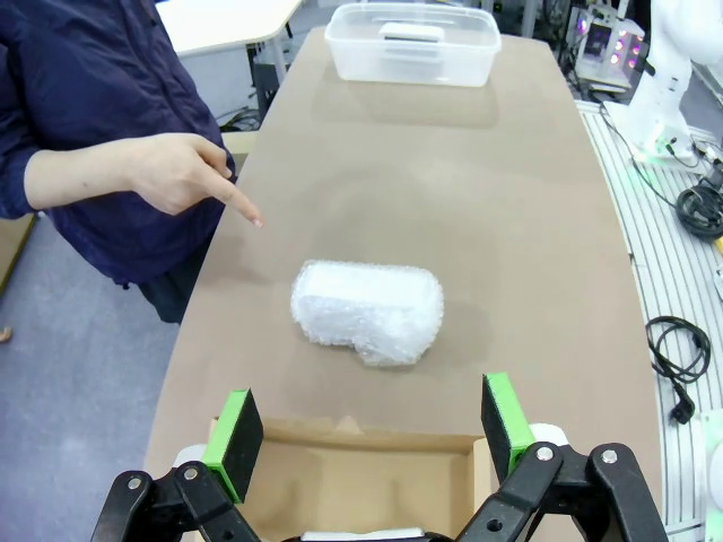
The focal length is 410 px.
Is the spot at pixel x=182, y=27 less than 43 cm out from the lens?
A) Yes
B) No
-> B
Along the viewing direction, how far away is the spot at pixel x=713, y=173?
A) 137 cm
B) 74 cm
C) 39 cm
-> B
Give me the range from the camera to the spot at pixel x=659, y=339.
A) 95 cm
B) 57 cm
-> B
